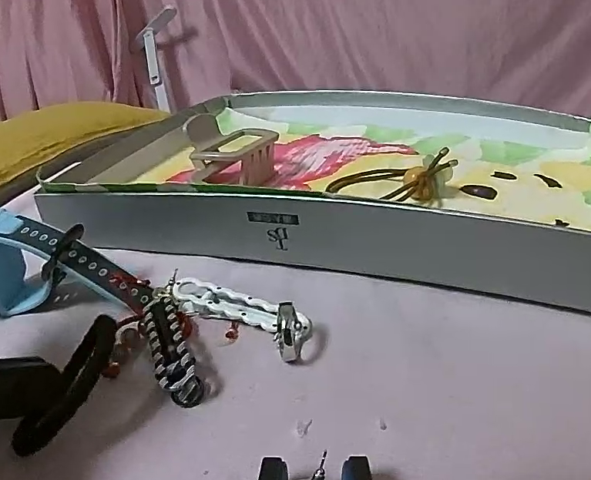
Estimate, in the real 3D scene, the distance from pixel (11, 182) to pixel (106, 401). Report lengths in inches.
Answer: 23.5
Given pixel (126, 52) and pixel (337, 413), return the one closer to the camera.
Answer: pixel (337, 413)
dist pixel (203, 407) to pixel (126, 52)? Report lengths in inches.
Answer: 59.1
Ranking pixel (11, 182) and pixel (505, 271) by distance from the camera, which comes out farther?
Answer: pixel (11, 182)
